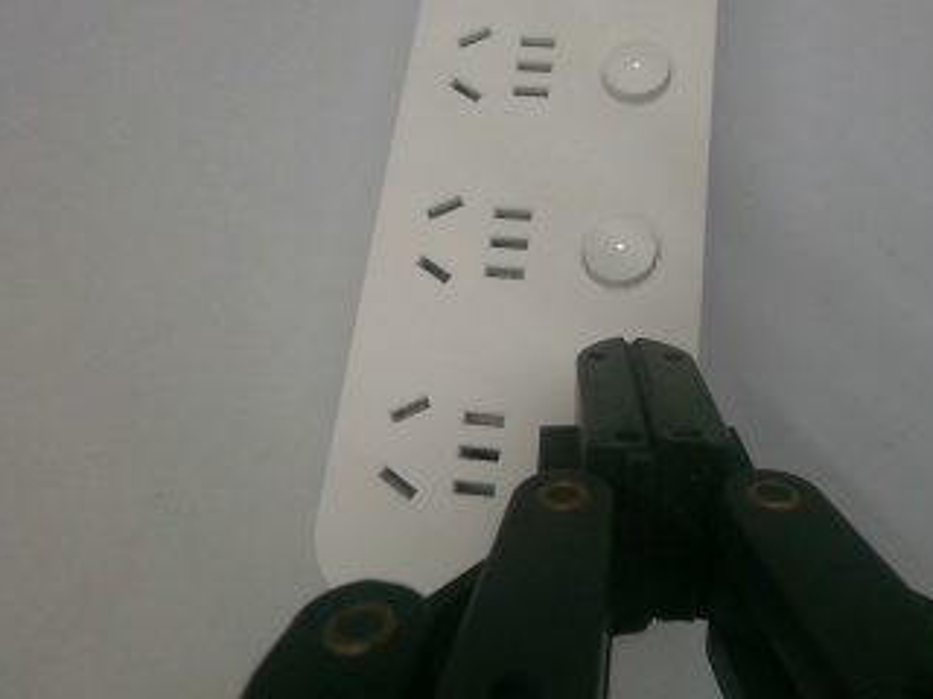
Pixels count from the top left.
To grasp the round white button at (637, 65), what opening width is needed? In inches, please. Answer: 0.5 inches
